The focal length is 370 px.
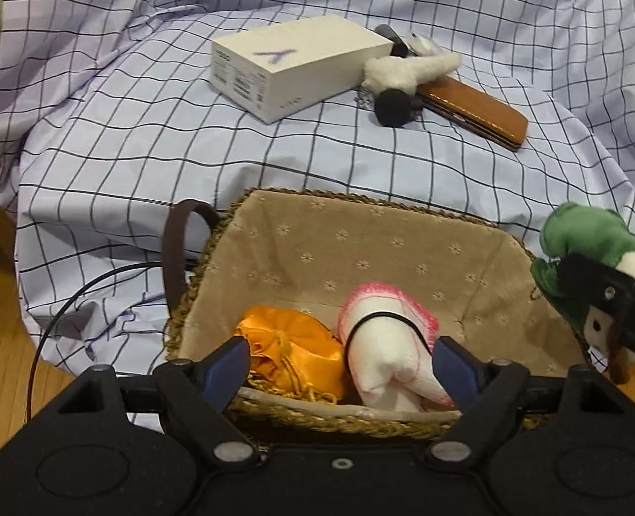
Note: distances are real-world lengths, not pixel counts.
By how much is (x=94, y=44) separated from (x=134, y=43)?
0.05 meters

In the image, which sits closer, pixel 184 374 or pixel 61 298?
pixel 184 374

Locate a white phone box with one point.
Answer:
(291, 65)

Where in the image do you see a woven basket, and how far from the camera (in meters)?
(380, 226), 0.285 meters

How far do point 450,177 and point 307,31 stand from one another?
0.21 metres

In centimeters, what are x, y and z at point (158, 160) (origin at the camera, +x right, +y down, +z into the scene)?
(-13.0, -7.9, 27.4)

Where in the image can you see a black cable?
(64,307)

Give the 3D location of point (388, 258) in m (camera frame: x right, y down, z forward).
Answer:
(0.057, 0.001, 0.295)

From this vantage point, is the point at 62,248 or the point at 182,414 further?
the point at 62,248

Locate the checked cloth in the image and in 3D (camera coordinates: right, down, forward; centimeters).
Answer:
(143, 157), at (-14.6, -8.3, 27.5)

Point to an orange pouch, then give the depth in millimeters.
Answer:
[291, 355], 197 millimeters

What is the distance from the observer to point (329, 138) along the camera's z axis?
296 mm

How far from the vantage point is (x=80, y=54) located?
313mm

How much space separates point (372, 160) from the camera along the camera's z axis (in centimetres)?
29.6

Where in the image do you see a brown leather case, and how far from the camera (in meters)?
(475, 112), 0.347 meters

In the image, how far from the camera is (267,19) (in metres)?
0.45

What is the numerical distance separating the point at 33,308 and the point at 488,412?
372mm

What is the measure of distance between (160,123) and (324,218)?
173 millimetres

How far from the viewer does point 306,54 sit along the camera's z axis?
298mm

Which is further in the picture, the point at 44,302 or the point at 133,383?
the point at 44,302

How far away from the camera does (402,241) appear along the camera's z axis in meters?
0.29

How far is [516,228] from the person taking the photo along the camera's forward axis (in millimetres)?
301

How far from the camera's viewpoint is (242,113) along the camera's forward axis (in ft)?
1.03
